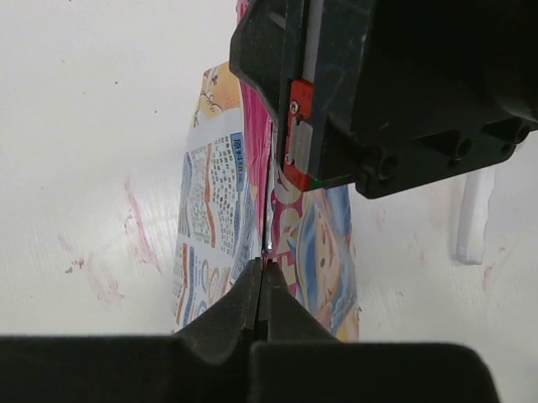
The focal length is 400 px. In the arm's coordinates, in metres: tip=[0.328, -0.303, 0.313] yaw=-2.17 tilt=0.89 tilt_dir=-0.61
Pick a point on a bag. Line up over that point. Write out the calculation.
Bag: pixel (224, 217)
Going straight down, the gripper lands at: (273, 242)
Gap right in the image ~ -0.027 m
Gap up in the image ~ 0.024 m
Image right, in the arm's axes = (cos(yaw), sin(yaw)) = (cos(-2.17), sin(-2.17)) = (-0.564, -0.826)
Image up, in the arm's axes = (-sin(yaw), cos(yaw)) = (0.826, -0.564)
Move = gap right * image right + gap up * image up = -0.027 * (-0.564, -0.826) + 0.024 * (0.826, -0.564) = (0.035, 0.009) m
Goal = tip + move = (0.328, -0.303) + (0.035, 0.009) = (0.363, -0.294) m
Distance to move = sqrt(0.035**2 + 0.009**2) = 0.036 m
Lined up to begin with (within 0.02 m)? 0.036 >= 0.02, so no
